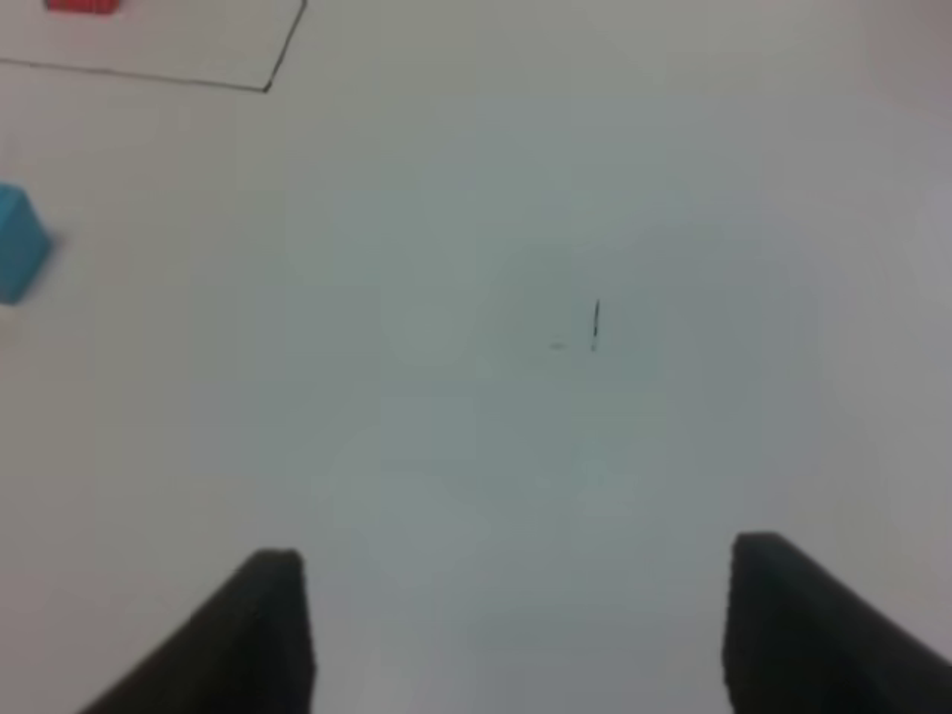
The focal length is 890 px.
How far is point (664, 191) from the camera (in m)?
0.492
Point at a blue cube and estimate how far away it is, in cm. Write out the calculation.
Location: (24, 241)
Edges: (26, 194), (26, 290)
Apparent size = 290 - 194 = 96 px
Physical size: about 4.7 cm
Depth = focal length * physical size / apparent size = 890 * 4.7 / 96 = 43.6 cm
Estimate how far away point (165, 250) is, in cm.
46.1
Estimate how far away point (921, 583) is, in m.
0.366
